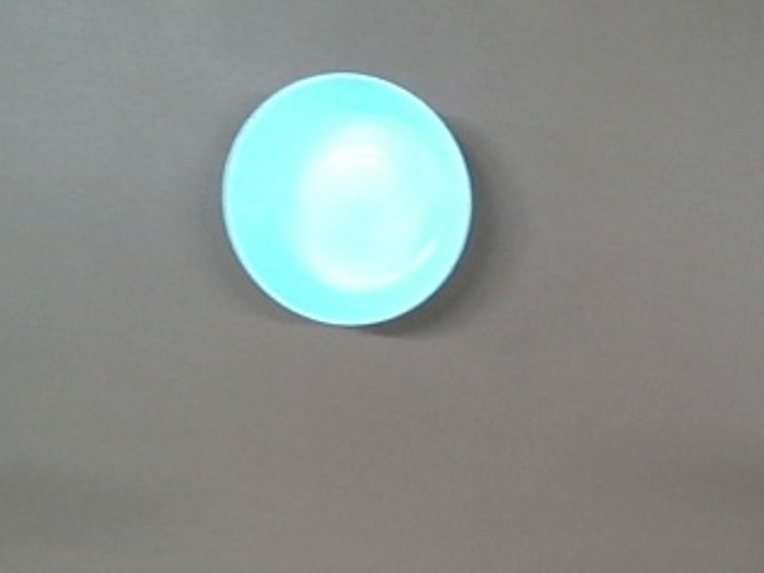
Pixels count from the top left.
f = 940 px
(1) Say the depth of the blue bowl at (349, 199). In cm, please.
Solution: The distance from the camera to the blue bowl at (349, 199) is 49.0 cm.
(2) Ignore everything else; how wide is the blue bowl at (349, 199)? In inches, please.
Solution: The breadth of the blue bowl at (349, 199) is about 4.9 in.
